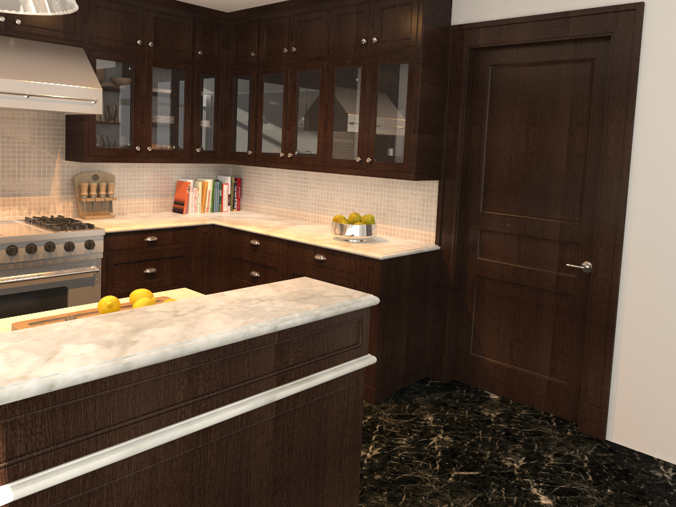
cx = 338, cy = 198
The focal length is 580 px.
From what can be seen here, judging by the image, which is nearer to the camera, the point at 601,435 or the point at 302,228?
the point at 601,435

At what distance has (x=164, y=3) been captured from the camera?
14.5 ft

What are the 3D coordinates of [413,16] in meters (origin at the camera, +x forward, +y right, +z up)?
(3.58, 0.46, 1.12)

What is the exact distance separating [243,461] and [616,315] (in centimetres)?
240

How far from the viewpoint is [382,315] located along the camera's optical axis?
3.49 m

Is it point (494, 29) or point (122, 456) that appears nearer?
point (122, 456)

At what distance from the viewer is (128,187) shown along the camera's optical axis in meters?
4.67

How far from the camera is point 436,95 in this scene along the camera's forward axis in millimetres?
3705

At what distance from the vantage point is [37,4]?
52.8 inches

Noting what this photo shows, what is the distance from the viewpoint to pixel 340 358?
1.68 m

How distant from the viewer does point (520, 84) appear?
3.55 m

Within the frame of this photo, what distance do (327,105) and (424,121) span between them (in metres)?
0.80

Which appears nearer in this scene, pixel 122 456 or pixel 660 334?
pixel 122 456

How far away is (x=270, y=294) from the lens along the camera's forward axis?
5.60 feet

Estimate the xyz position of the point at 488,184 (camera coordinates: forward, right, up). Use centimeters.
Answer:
(372, 96, 9)

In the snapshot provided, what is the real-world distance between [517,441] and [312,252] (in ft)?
5.37

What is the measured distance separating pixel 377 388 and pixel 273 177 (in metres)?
2.14

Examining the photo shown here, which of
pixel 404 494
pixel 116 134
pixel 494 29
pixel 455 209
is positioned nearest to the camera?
pixel 404 494

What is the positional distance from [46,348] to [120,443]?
249 millimetres

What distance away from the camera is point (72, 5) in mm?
1290

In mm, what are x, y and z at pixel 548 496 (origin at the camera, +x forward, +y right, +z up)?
(2637, 954, -1347)

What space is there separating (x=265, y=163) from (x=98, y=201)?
1277mm

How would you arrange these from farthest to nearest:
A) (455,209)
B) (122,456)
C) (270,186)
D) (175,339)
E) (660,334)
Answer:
(270,186)
(455,209)
(660,334)
(175,339)
(122,456)
